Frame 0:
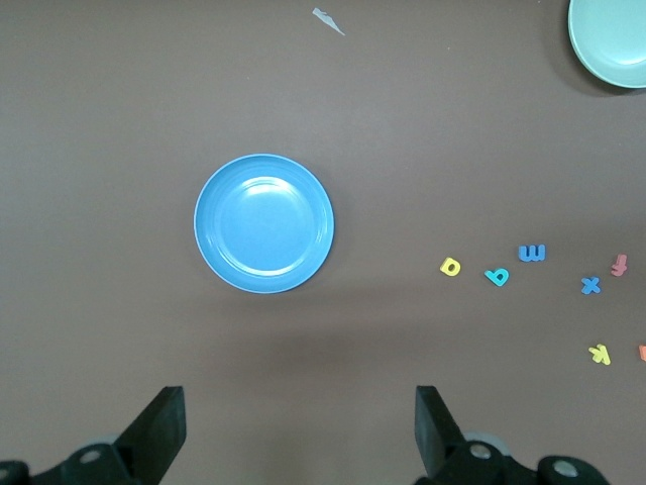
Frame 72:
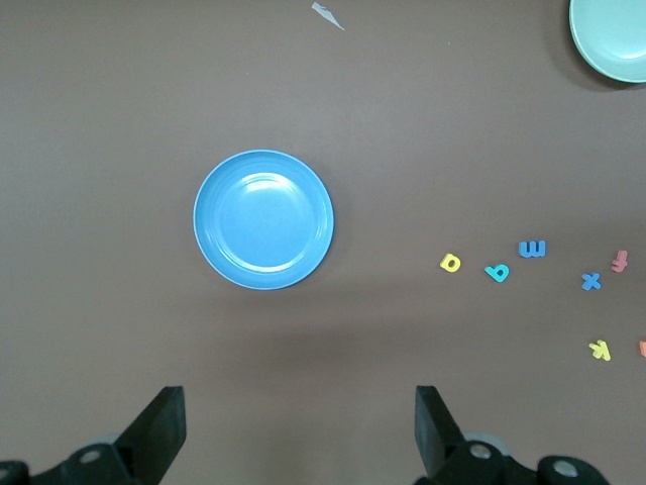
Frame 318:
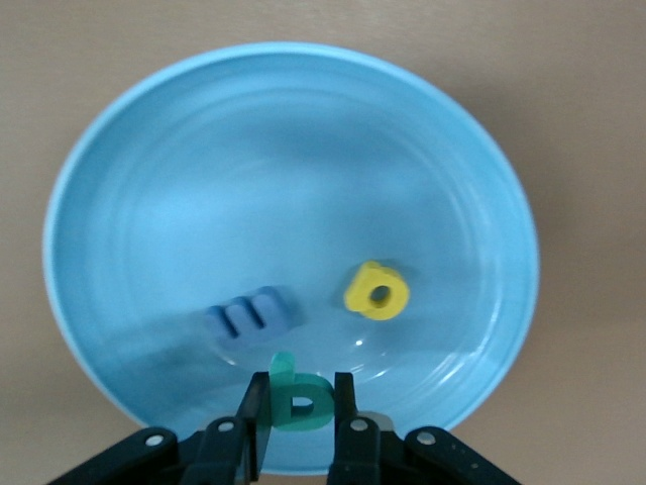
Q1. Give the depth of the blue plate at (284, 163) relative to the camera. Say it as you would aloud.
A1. one hundred fifty-seven millimetres

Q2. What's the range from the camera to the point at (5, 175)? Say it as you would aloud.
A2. one hundred sixty-three millimetres

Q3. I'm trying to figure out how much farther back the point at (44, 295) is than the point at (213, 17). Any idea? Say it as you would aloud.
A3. forty-five millimetres

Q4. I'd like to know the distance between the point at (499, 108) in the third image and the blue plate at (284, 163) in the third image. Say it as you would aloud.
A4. eighty-eight millimetres

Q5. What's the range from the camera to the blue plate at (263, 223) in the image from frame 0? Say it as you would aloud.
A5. five hundred seventy-one millimetres

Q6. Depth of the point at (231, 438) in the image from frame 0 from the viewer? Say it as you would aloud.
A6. six hundred eighteen millimetres

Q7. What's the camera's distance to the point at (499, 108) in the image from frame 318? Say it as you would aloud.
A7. one hundred fifty-four millimetres

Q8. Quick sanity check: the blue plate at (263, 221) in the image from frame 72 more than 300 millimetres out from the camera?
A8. yep

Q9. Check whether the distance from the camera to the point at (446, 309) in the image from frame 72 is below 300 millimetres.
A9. nope

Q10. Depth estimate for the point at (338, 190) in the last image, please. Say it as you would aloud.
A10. one hundred sixty-one millimetres

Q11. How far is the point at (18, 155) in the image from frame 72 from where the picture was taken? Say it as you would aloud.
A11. five hundred sixty-one millimetres

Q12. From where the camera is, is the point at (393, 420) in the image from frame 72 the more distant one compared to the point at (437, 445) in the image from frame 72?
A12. yep

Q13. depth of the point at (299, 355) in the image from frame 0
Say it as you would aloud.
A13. six hundred one millimetres

